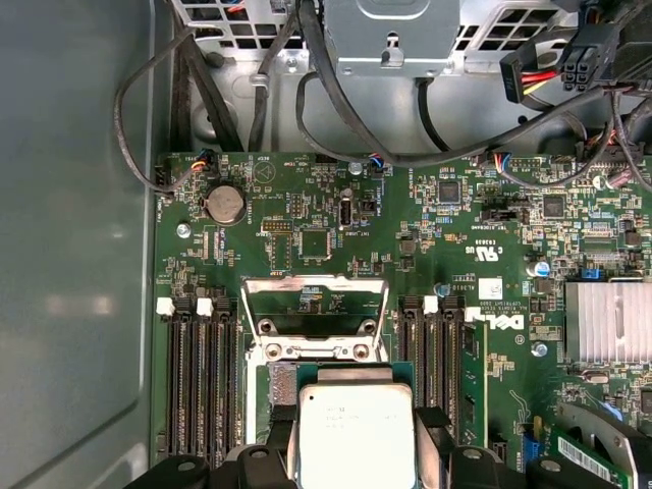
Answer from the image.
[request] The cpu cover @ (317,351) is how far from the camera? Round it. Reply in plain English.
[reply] Looking through the camera, the cpu cover @ (317,351) is about 21 centimeters away.
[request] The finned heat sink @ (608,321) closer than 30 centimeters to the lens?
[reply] Yes.
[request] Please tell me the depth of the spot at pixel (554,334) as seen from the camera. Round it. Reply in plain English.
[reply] The spot at pixel (554,334) appears at a camera distance of 22 centimeters.
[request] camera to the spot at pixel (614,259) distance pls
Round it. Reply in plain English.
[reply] The distance from the camera to the spot at pixel (614,259) comes out to 22 centimeters.
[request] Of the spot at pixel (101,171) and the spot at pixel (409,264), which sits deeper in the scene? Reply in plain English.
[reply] Comparing how far the spot at pixel (101,171) and the spot at pixel (409,264) are from the camera, the farther is the spot at pixel (409,264).
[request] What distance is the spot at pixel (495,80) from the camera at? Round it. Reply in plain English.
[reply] Judging by eye, the spot at pixel (495,80) is 24 centimeters from the camera.
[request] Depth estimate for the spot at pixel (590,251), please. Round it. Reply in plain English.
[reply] The spot at pixel (590,251) appears at a camera distance of 22 centimeters.
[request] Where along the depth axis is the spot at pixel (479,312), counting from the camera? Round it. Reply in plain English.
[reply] The depth of the spot at pixel (479,312) is 20 centimeters.
